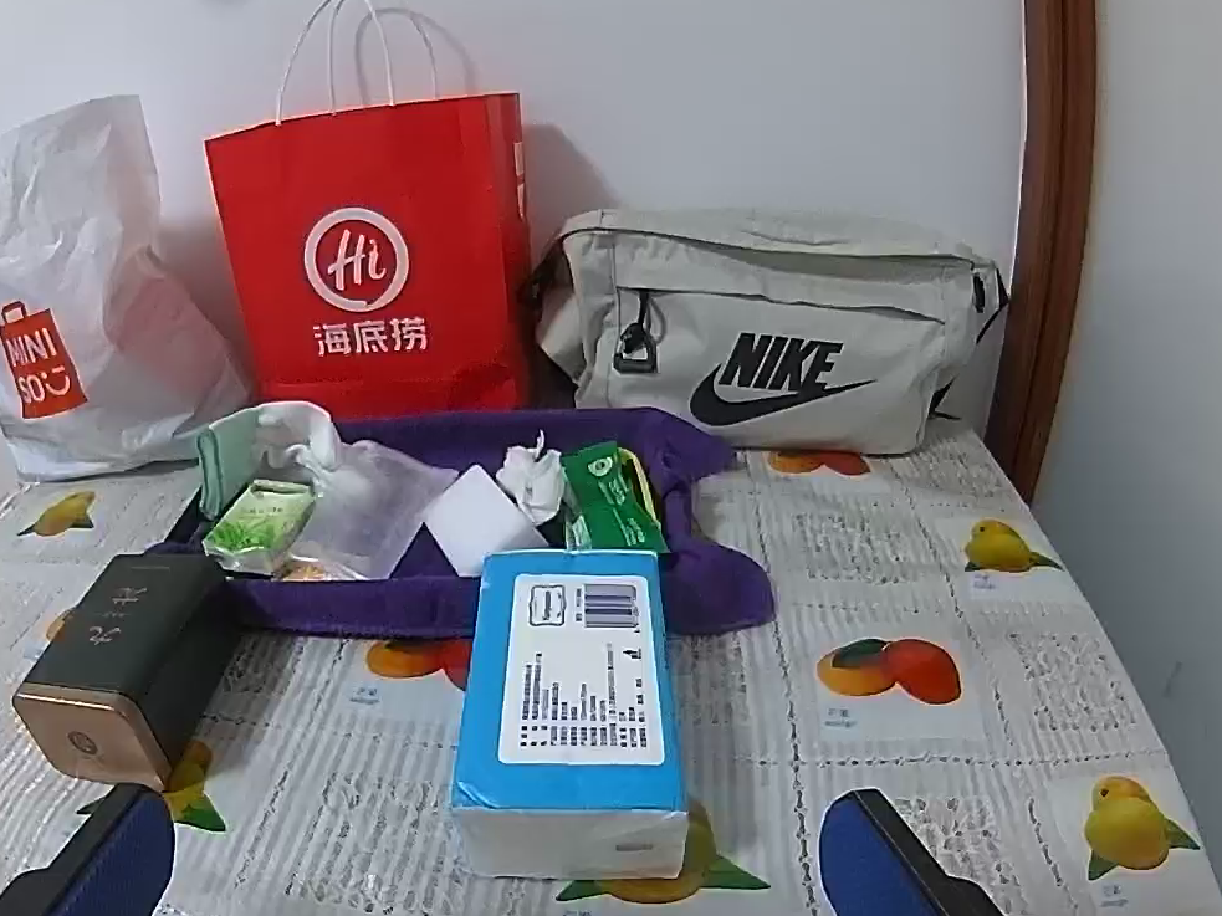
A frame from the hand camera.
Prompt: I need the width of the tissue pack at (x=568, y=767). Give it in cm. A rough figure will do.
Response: Roughly 9 cm.

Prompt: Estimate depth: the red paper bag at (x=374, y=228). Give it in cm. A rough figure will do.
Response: Roughly 53 cm.

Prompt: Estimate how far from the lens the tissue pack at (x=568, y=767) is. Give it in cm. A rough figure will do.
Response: Roughly 28 cm.

